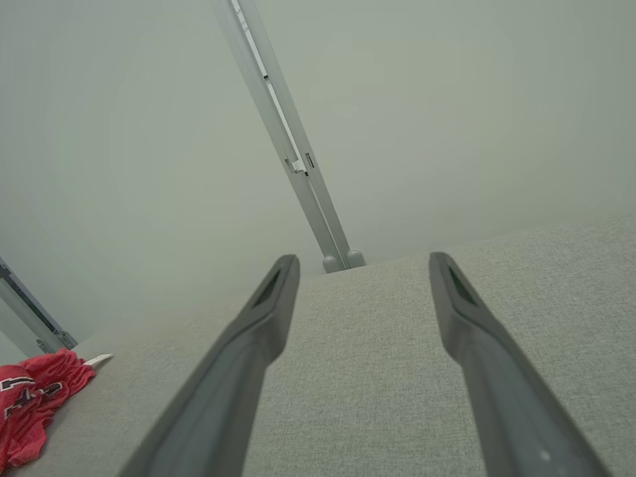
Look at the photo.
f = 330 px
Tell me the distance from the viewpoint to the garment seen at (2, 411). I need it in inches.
The garment seen at (2, 411) is at a depth of 14.7 in.
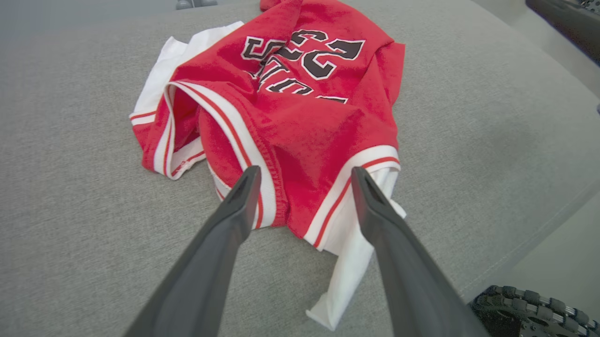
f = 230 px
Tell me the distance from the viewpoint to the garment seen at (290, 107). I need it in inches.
The garment seen at (290, 107) is at a depth of 6.8 in.
